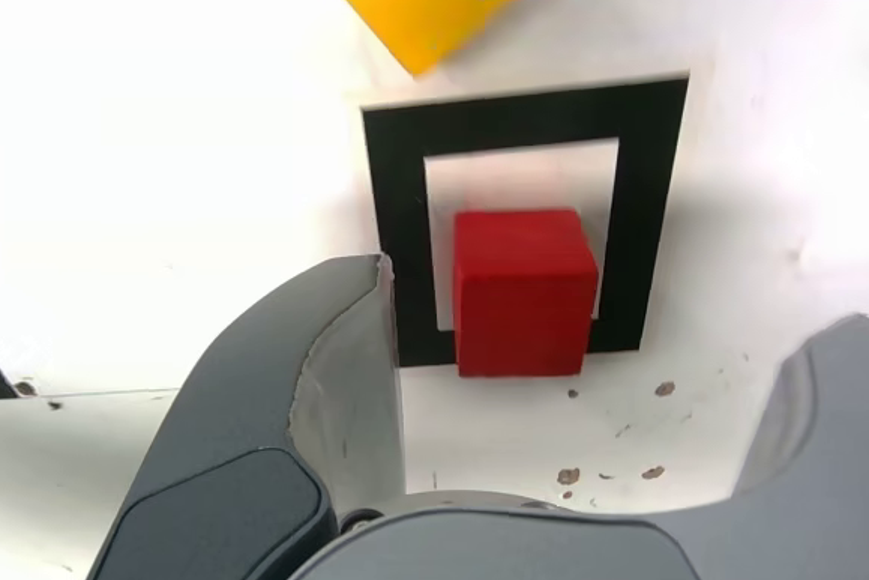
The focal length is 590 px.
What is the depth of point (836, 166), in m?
0.185
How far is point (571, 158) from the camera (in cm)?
18.6
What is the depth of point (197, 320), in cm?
22.9
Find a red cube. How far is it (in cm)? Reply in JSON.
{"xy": [527, 272], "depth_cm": 16.5}
